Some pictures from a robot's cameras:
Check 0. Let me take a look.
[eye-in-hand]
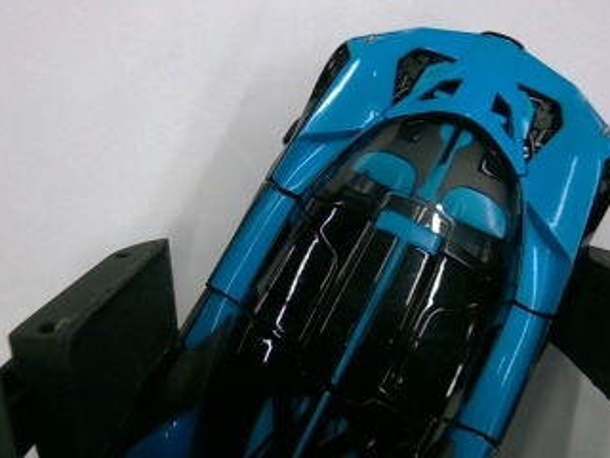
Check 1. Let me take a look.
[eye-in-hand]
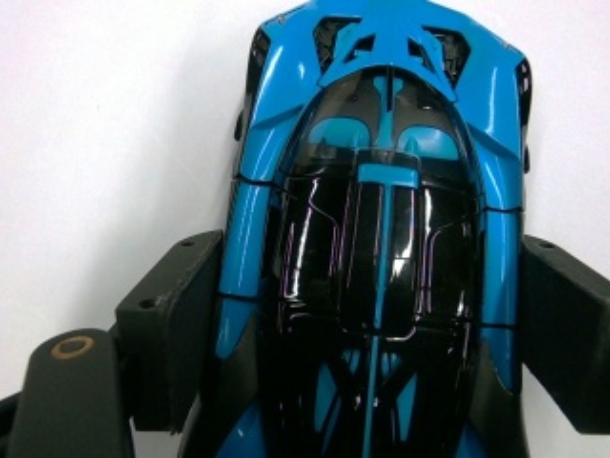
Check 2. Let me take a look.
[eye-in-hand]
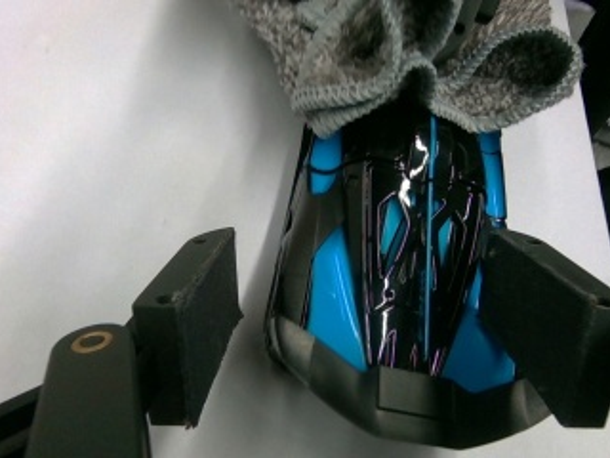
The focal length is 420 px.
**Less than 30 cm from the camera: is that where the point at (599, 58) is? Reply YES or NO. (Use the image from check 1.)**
YES

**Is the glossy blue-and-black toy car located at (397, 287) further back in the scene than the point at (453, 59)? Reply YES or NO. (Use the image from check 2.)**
NO

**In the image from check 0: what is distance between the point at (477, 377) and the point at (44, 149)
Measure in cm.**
Close to 13.4 cm.

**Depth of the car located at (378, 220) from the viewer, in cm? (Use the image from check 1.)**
The camera is 7.6 cm from the car located at (378, 220).

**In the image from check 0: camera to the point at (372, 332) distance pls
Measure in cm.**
The point at (372, 332) sits about 6.6 cm away.

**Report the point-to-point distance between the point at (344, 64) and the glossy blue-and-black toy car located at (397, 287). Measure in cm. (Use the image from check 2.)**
It's about 6.2 cm.

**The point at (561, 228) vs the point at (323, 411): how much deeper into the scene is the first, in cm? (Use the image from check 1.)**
Something like 3.8 cm.

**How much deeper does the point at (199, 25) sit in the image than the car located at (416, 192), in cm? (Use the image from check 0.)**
It's 6.2 cm farther away.

